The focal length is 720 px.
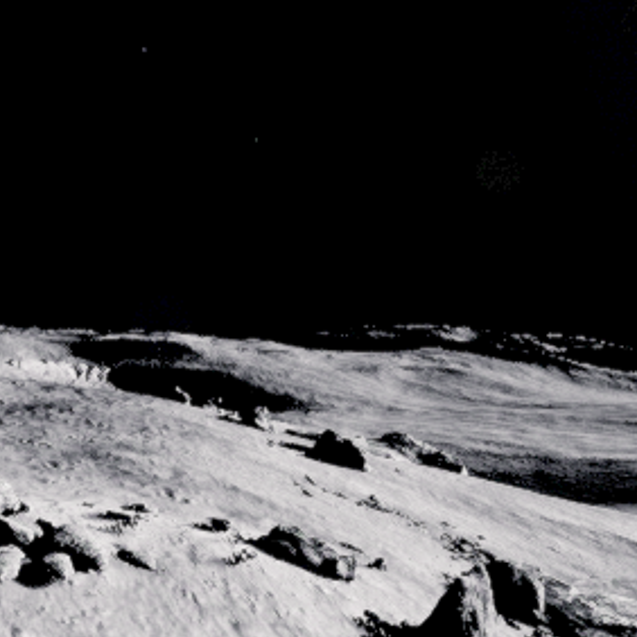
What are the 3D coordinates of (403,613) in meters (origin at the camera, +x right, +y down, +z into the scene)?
(2.83, 9.42, 24.54)

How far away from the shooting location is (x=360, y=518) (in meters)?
42.9

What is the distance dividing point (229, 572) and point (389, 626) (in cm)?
468

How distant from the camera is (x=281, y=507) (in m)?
38.9

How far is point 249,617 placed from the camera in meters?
18.8

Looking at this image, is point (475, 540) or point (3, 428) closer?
point (475, 540)

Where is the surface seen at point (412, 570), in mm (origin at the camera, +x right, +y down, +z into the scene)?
(4273, 11030, 33435)

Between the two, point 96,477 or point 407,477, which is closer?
point 96,477

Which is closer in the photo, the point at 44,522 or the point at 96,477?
the point at 44,522

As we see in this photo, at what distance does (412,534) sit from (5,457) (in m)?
22.9

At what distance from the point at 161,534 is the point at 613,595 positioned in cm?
2832

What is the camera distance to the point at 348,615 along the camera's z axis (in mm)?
21429

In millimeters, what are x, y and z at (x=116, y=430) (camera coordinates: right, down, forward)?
(-14718, 7969, 55372)

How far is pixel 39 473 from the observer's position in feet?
118

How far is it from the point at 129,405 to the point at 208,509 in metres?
42.4

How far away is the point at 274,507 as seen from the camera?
38244 millimetres

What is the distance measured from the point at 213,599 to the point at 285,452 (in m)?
43.7

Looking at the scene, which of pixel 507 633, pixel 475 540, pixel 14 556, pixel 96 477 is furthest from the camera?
pixel 475 540

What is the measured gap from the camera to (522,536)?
54583 mm

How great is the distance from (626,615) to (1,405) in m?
54.1

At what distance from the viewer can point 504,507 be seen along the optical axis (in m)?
65.7

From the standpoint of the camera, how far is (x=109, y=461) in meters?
42.1

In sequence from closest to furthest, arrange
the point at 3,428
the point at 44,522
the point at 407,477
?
1. the point at 44,522
2. the point at 3,428
3. the point at 407,477
